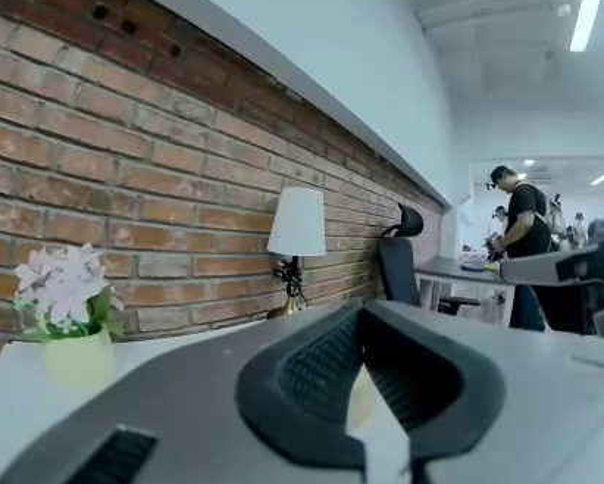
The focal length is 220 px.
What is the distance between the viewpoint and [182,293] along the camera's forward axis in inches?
20.78

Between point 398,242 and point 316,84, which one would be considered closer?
point 316,84

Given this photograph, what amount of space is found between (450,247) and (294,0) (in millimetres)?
3180

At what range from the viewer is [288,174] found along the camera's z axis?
700 mm

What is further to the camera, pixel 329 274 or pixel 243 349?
pixel 329 274

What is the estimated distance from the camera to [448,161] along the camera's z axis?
2190 mm

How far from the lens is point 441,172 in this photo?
6.059 feet

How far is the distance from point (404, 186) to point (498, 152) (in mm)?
2079

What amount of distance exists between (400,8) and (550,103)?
8.925ft

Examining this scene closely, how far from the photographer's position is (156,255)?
0.475 m

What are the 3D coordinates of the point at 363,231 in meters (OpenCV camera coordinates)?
(0.306, -0.046, 1.087)

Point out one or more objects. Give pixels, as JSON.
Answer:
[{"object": "brick wall", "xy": [13, 111]}, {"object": "person", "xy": [522, 237]}]

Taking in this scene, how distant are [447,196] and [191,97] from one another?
262.8 centimetres

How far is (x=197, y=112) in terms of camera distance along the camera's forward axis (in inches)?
18.40

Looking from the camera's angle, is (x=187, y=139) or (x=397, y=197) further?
(x=397, y=197)

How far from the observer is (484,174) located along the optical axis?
265.8 cm

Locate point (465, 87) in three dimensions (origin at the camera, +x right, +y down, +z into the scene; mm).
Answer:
(2236, -2117, 2057)

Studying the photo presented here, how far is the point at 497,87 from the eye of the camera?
71.19 inches
